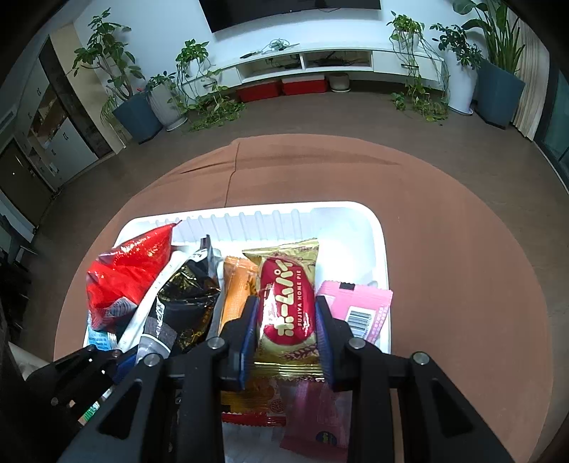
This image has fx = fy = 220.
In this photo, does the spot at (373,110) lie less than 2 m from the point the shot was taken from?

yes

In this photo, does the spot at (290,421) lie less than 0.23 m from the point the shot was taken from?

yes

In this photo, does the spot at (160,365) lie less than 0.13 m from the point the shot was taken from?

yes

